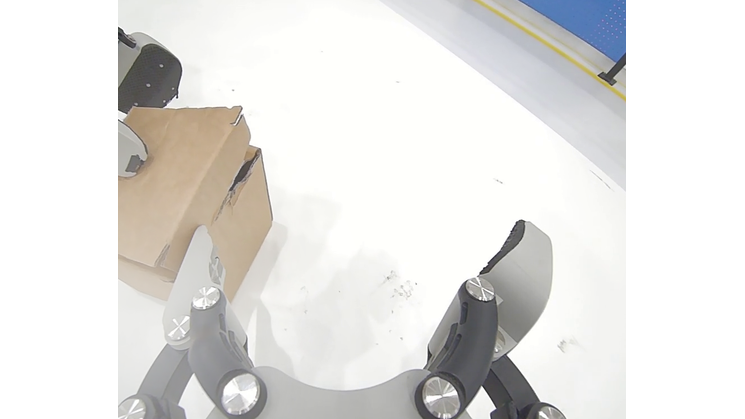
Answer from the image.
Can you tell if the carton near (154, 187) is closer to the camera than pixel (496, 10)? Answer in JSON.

{"estimate": true}

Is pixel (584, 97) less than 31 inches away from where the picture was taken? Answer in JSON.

{"estimate": false}

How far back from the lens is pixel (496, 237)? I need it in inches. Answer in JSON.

{"estimate_in": 10.2}

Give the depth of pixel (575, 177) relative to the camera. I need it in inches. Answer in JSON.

{"estimate_in": 12.9}

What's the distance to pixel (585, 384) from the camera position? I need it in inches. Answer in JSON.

{"estimate_in": 8.0}

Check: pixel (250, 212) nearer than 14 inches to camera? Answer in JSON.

{"estimate": true}

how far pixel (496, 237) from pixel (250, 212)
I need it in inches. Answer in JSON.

{"estimate_in": 8.4}

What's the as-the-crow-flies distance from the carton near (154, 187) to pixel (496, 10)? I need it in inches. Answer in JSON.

{"estimate_in": 115.8}

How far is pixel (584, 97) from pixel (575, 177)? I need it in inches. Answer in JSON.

{"estimate_in": 77.8}

